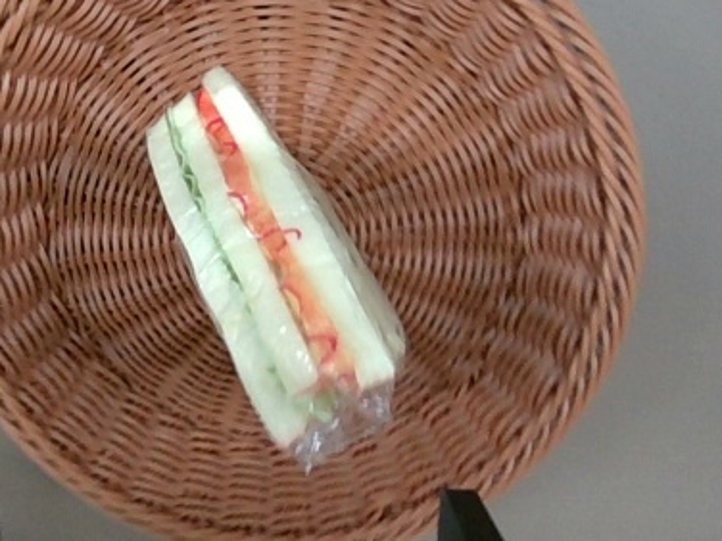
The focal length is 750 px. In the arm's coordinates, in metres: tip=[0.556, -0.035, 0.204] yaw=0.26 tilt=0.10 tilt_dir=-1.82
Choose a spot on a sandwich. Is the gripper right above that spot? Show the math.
Sandwich: pixel (273, 271)
Where the gripper would land: (255, 349)
Offset right in the picture: about 0.005 m
Offset up in the picture: about 0.023 m
Picture right, in the arm's axes = (cos(yaw), sin(yaw)) = (cos(0.26), sin(0.26)) = (0.966, 0.257)
Picture up, in the arm's axes = (-sin(yaw), cos(yaw)) = (-0.257, 0.966)
Move = offset right * picture right + offset up * picture up = 0.005 * (0.966, 0.257) + 0.023 * (-0.257, 0.966) = (-0.001, 0.024) m
Target = tip + move = (0.556, -0.035) + (-0.001, 0.024) = (0.555, -0.011) m
Distance to move = sqrt((-0.001)^2 + 0.024^2) = 0.024 m
Lined up (within 0.02 m)? 0.024 >= 0.02, so no
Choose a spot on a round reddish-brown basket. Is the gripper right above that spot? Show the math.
Round reddish-brown basket: pixel (45, 81)
Where the gripper would land: (255, 349)
Offset right in the picture: about -0.095 m
Offset up in the picture: about 0.087 m
Picture right, in the arm's axes = (cos(yaw), sin(yaw)) = (cos(0.26), sin(0.26)) = (0.966, 0.257)
Picture up, in the arm's axes = (-sin(yaw), cos(yaw)) = (-0.257, 0.966)
Move = offset right * picture right + offset up * picture up = -0.095 * (0.966, 0.257) + 0.087 * (-0.257, 0.966) = (-0.114, 0.060) m
Target = tip + move = (0.556, -0.035) + (-0.114, 0.060) = (0.442, 0.025) m
Distance to move = sqrt((-0.114)^2 + 0.060^2) = 0.129 m
Lined up (within 0.02 m)? 0.129 >= 0.02, so no
